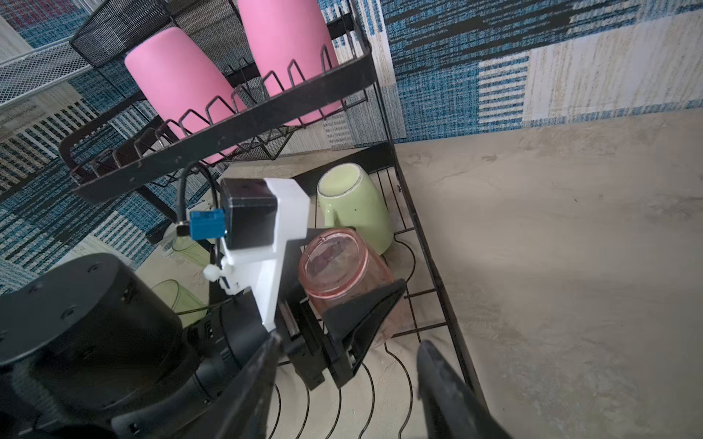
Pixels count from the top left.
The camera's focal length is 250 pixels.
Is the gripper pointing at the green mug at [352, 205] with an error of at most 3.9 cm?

yes

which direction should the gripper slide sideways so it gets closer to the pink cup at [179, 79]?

left

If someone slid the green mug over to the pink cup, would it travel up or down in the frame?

up

